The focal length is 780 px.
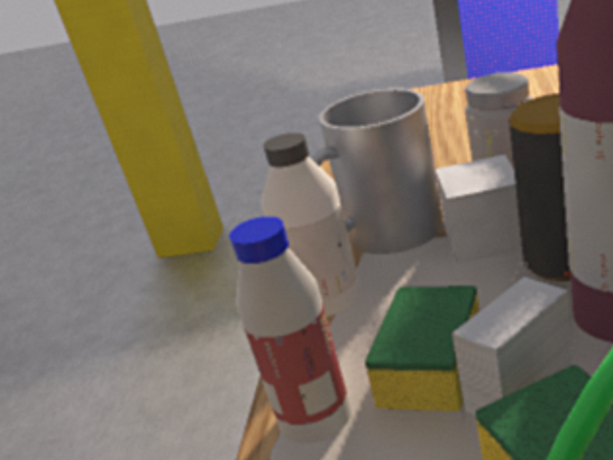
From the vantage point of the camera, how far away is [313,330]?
444 millimetres

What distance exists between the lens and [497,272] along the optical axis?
59.2 cm

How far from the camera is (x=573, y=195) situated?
461 mm

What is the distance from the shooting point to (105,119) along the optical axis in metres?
2.056

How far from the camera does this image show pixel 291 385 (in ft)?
1.485

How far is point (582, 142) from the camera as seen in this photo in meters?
0.436

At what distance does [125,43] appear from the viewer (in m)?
1.958

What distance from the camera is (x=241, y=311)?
44.2 cm

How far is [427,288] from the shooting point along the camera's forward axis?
0.524 meters
